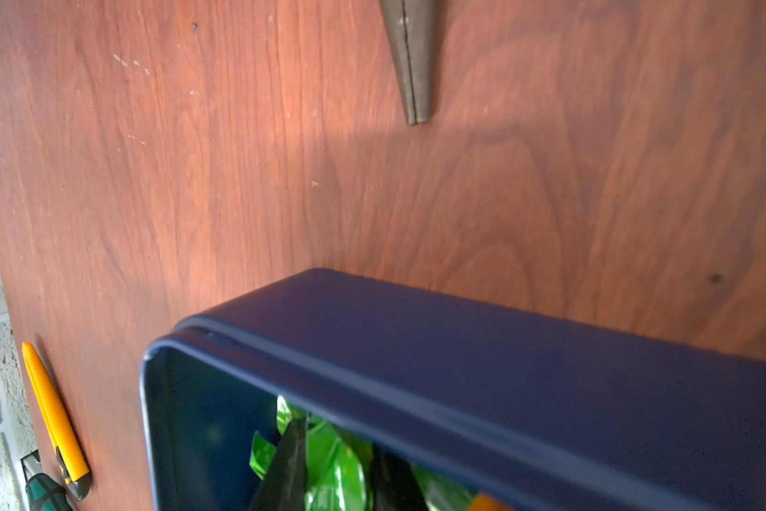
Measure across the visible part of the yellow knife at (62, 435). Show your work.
Real size ≈ 15.2 cm
Edge pixels: (32, 344), (84, 497)
Size in pixels = sqrt((84 - 32)^2 + (497 - 344)^2) = 162 px
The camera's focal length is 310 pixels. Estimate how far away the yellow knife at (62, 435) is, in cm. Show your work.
Distance from the camera = focal length * real size / size in pixels = 310 * 15.2 / 162 = 29.1 cm
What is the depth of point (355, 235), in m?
0.106
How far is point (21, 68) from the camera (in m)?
0.223
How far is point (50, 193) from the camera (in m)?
0.235
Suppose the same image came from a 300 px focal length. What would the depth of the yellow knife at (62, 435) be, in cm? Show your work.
Distance from the camera = focal length * real size / size in pixels = 300 * 15.2 / 162 = 28.1 cm
